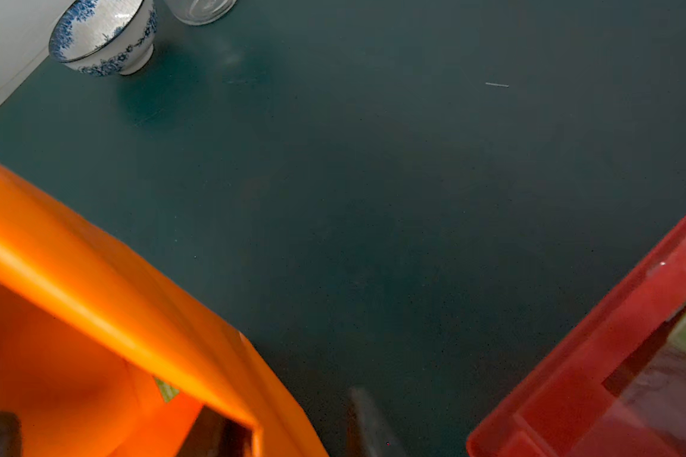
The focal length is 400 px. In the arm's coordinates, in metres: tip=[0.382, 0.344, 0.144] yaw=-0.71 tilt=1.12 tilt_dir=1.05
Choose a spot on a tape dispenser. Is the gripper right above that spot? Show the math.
Tape dispenser: pixel (595, 425)
Spot straight below the gripper: (282, 410)
Offset right in the image ≈ 0.077 m
Offset up in the image ≈ 0.000 m
Image right, in the arm's axes = (cos(yaw), sin(yaw)) = (cos(-0.71), sin(-0.71)) = (0.758, -0.652)
Image up, in the arm's axes = (-sin(yaw), cos(yaw)) = (0.652, 0.758)
Move = offset right * image right + offset up * image up = 0.077 * (0.758, -0.652) + 0.000 * (0.652, 0.758) = (0.058, -0.050) m
New position = tip + move = (0.382, 0.344) + (0.058, -0.050) = (0.440, 0.294) m
Length of the move = sqrt(0.058^2 + (-0.050)^2) = 0.077 m
Lined up (within 0.02 m)? 0.077 >= 0.02, so no
